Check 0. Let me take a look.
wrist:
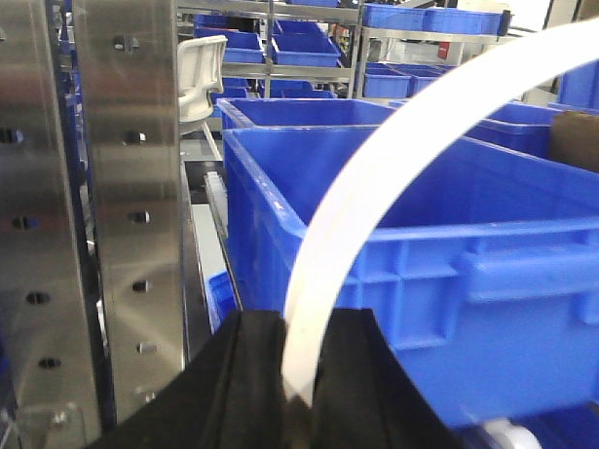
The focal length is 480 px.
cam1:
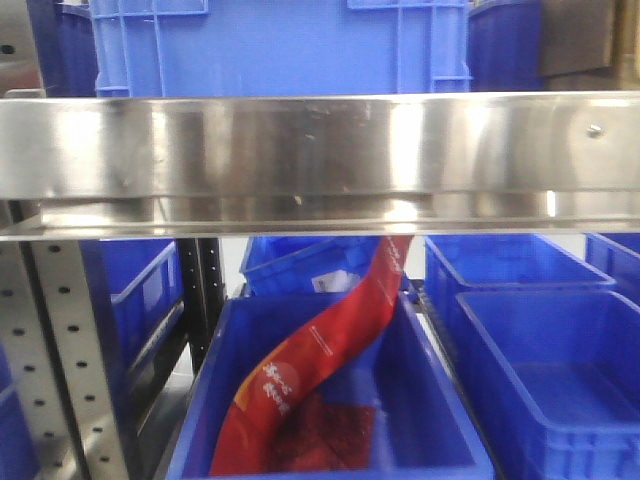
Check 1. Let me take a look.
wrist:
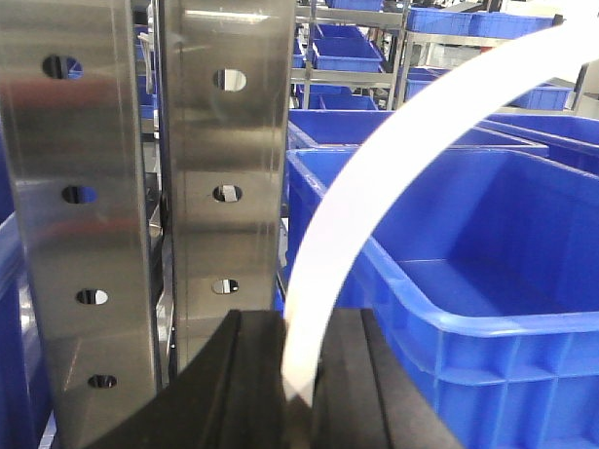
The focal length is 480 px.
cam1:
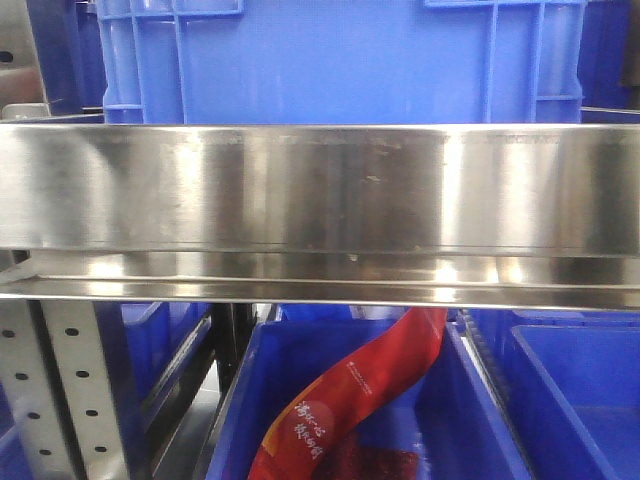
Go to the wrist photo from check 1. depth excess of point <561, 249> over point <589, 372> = 32.5 centimetres
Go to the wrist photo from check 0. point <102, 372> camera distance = 31.2 centimetres
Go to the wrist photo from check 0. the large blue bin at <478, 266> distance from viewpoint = 28.9 centimetres
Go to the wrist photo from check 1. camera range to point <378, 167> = 10.0 centimetres
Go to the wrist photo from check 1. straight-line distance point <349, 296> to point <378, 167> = 27.0 centimetres
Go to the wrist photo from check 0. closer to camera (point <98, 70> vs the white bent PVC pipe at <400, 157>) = the white bent PVC pipe at <400, 157>
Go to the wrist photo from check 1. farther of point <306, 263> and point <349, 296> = point <349, 296>
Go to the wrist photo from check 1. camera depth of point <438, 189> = 64.5 centimetres
